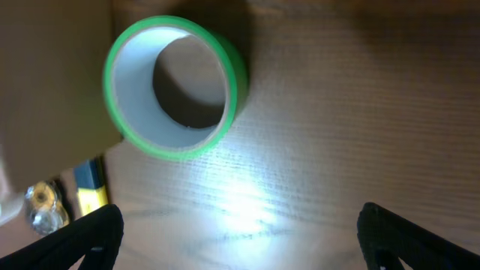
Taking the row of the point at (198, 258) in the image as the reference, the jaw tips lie above it.
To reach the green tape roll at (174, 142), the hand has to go left.
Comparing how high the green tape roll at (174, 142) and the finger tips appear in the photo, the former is higher.
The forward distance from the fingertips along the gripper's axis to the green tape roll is 8.8 centimetres.
